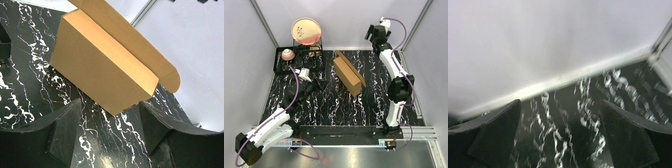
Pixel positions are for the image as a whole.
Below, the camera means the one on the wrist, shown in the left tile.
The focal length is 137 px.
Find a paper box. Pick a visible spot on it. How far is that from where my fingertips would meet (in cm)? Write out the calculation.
Where the fingertips would meet: at (110, 103), depth ≈ 14.9 cm
Paper box: at (98, 66), depth ≈ 32.2 cm
Forward = object depth − fingertip depth = 32.2 − 14.9 = 17.3 cm
Right of the fingertips ≈ -3.2 cm
Down from the fingertips ≈ -6.3 cm
Straight-line distance = √(forward² + right² + down²) = √(17.3² + (-3.2)² + (-6.3)²) = 18.7 cm
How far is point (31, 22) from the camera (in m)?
0.453
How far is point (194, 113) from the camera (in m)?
0.744
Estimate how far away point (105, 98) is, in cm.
39.7
